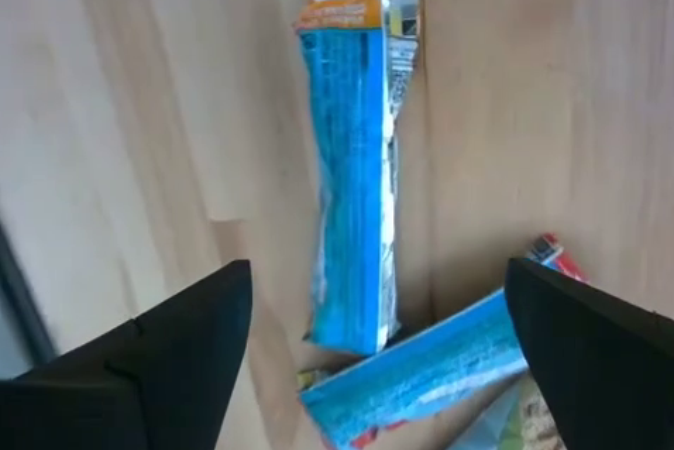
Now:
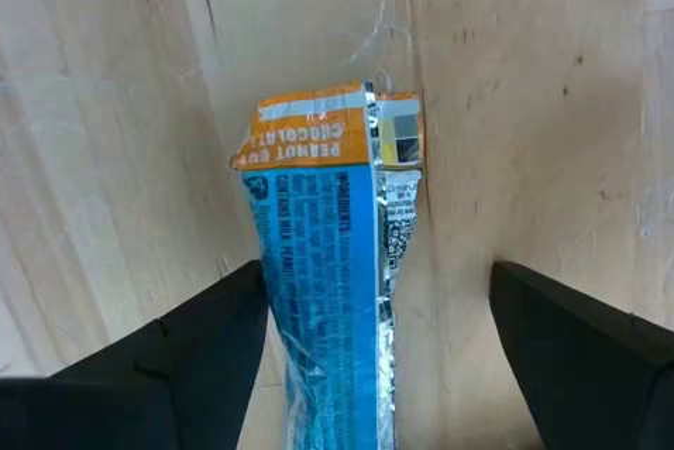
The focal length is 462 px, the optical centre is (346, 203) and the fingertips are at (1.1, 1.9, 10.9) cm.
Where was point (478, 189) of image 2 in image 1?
[460, 62]
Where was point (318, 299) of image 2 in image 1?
[345, 116]
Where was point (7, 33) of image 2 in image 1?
out of view
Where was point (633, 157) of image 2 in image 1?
[568, 39]
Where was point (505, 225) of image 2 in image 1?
[478, 89]
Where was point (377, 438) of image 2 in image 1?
[381, 218]
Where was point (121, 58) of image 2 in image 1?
out of view
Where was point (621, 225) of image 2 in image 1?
[560, 90]
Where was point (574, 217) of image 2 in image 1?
[527, 85]
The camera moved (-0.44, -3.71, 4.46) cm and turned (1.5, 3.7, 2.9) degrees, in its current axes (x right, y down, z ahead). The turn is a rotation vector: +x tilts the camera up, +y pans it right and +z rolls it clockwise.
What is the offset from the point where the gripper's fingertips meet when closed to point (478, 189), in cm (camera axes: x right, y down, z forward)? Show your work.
Match in image 1: (460, 62)
Lens distortion: small
Without the rotation = (460, 62) rotated by (-1.5, -3.7, -2.9) degrees = (421, 72)
Shift in y = 72 - 189 = -117 px
Pixels from centre = 72 - 203 = -131 px
Depth = (focal length * move down - pixels from centre * move ahead) / shift = (462 * (-3.71) - (-131) * 4.46) / (-117) = (-1714.02 - (-584.26)) / (-117) = -1129.76 / (-117) = 9.7 cm
Right of the camera = (x - centre x) * depth / focal length = (478 - 346) * 9.7 / 462 = 2.8 cm
Down from the camera = (y - centre y) * depth / focal length = (189 - 203) * 9.7 / 462 = -0.3 cm
From the fingertips = (right, down, depth) - fingertips = (2.8, -0.3, 9.7) - (1.1, 1.9, 10.9) = (1.7, -2.2, -1.2) cm
Between the fingers? no
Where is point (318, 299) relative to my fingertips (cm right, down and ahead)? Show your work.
Match in image 1: (345, 116)
Lens distortion: small
Without the rotation = (345, 116) rotated by (-1.5, -3.7, -2.9) degrees = (311, 129)
Shift in y = 129 - 299 = -170 px
Pixels from centre = 129 - 203 = -74 px
Depth = (focal length * move down - pixels from centre * move ahead) / shift = (462 * (-3.71) - (-74) * 4.46) / (-170) = (-1714.02 - (-330.04)) / (-170) = -1383.98 / (-170) = 8.1 cm
Right of the camera = (x - centre x) * depth / focal length = (318 - 346) * 8.1 / 462 = -0.5 cm
Down from the camera = (y - centre y) * depth / focal length = (299 - 203) * 8.1 / 462 = 1.7 cm
From the fingertips = (right, down, depth) - fingertips = (-0.5, 1.7, 8.1) - (1.1, 1.9, 10.9) = (-1.6, -0.2, -2.8) cm
Between the fingers? maybe
